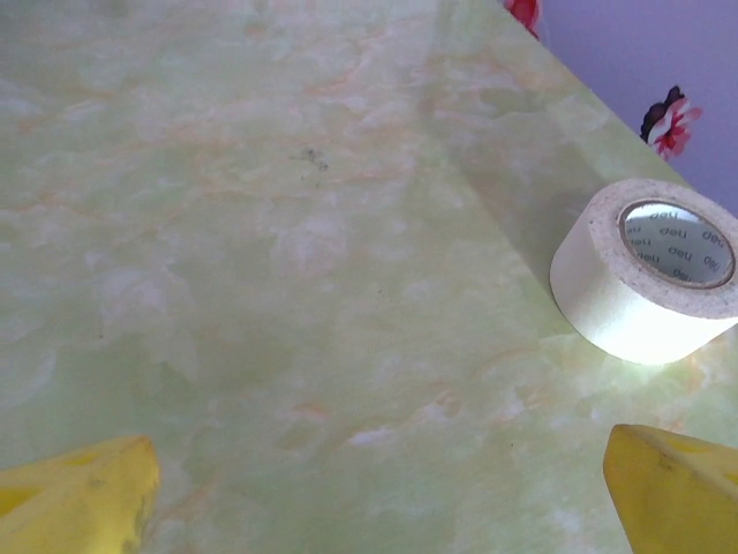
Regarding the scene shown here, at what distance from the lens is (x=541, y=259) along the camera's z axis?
20.3 cm

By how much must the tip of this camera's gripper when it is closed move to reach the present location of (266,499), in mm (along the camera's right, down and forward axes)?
(-35, 33, 47)

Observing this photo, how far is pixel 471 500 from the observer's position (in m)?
0.144

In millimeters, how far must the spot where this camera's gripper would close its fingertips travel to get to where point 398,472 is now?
61

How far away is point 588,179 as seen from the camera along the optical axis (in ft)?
0.771

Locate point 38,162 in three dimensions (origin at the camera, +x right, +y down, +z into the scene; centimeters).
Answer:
(-16.1, -5.6, 21.4)

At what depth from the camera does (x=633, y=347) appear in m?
0.169

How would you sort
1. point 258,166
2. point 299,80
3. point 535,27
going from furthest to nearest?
point 535,27 → point 299,80 → point 258,166

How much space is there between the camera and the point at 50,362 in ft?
0.524

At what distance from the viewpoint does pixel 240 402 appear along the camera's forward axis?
157mm

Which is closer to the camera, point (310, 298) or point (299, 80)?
point (310, 298)

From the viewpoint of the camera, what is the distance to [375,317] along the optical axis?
179mm

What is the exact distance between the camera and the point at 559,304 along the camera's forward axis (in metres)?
0.187

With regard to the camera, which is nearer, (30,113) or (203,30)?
(30,113)

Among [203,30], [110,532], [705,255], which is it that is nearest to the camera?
[110,532]

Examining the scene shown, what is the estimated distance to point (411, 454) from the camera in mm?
151

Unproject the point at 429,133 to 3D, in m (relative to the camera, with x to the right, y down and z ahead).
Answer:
(0.032, -0.079, 0.247)

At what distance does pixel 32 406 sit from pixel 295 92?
19.9 cm

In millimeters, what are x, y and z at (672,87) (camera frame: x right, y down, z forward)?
(192, -122, 284)

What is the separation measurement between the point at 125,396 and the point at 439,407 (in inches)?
4.35

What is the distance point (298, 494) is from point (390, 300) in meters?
0.080

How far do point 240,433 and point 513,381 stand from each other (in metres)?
0.100

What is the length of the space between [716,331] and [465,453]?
0.323 feet

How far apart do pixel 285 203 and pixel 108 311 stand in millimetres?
86

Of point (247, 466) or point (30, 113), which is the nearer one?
point (247, 466)

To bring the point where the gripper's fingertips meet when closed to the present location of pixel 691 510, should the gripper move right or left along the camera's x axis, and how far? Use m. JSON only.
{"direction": "right", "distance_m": 0.048}

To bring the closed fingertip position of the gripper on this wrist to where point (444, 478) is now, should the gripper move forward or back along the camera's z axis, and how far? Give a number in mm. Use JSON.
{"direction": "forward", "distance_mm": 54}
